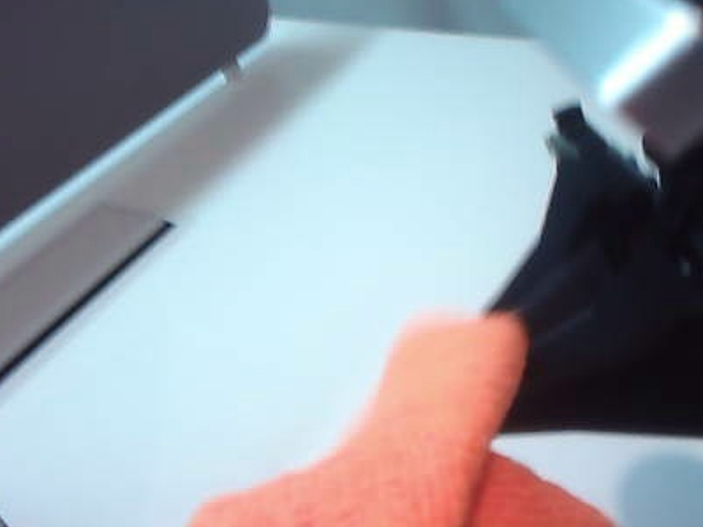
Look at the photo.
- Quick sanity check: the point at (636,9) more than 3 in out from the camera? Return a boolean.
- True
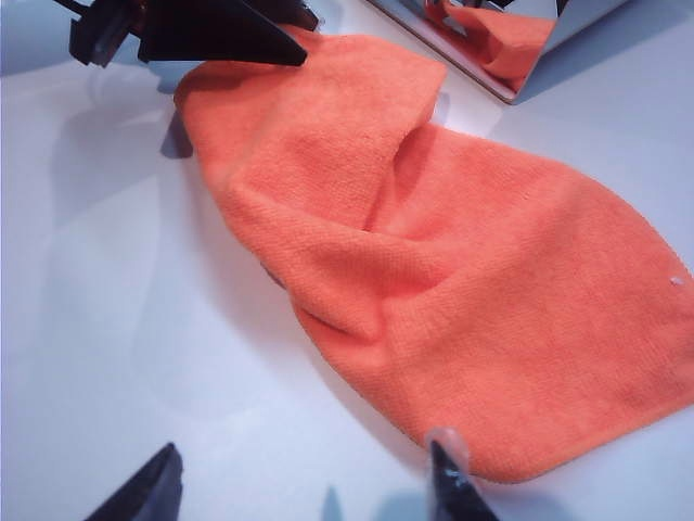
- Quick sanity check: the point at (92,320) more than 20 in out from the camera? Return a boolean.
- False
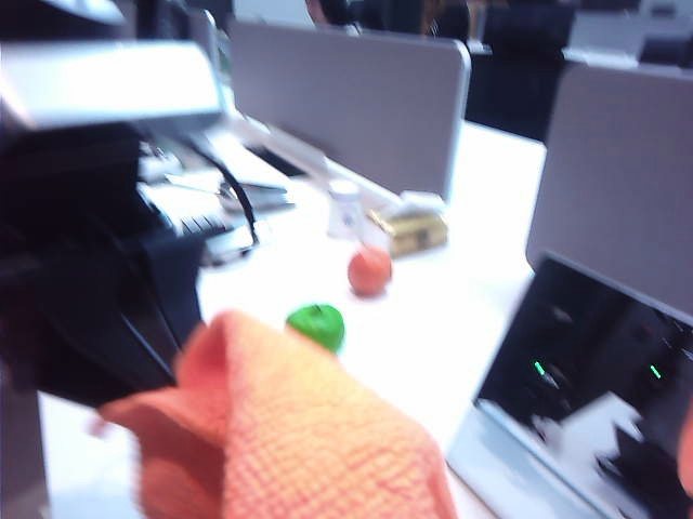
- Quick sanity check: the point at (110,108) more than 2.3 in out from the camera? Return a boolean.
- True
